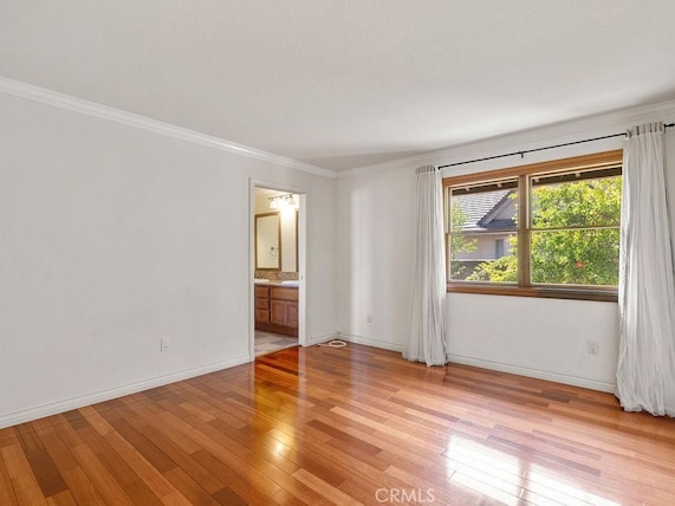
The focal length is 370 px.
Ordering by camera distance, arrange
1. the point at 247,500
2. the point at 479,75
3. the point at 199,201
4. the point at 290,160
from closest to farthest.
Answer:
the point at 247,500, the point at 479,75, the point at 199,201, the point at 290,160

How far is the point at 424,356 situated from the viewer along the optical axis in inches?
168

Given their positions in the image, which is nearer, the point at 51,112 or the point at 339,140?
the point at 51,112

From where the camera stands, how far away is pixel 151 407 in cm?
298

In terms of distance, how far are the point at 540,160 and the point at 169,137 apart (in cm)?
369

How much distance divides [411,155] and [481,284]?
5.81ft

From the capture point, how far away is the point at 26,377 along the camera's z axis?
2666 mm

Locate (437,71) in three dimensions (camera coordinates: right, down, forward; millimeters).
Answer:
(682, -1238, 2514)

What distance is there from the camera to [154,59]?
7.62 feet

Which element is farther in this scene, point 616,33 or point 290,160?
point 290,160

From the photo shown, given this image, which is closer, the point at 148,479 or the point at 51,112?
the point at 148,479

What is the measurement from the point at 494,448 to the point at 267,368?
2.43 m

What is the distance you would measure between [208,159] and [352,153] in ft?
5.48

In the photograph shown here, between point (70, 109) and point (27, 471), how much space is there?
2575 millimetres

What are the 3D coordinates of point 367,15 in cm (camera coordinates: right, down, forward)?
(15, -124, 191)

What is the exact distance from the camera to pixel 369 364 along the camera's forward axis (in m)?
4.21

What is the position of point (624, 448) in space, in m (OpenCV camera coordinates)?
(1.86, 1.27, 2.41)

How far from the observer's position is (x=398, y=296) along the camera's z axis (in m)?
4.80

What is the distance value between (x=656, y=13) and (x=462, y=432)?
8.86 ft

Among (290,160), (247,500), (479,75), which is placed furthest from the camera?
(290,160)

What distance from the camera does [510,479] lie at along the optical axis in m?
2.08

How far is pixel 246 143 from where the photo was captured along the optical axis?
13.3 ft

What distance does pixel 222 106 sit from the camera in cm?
306
